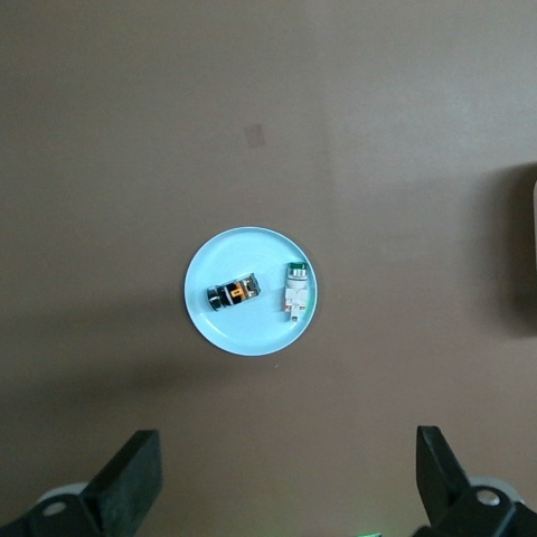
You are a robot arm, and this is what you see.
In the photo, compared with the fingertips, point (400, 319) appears higher.
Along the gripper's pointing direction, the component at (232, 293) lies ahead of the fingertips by 16.8 inches.
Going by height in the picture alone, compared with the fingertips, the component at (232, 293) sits higher.
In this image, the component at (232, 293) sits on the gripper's left.
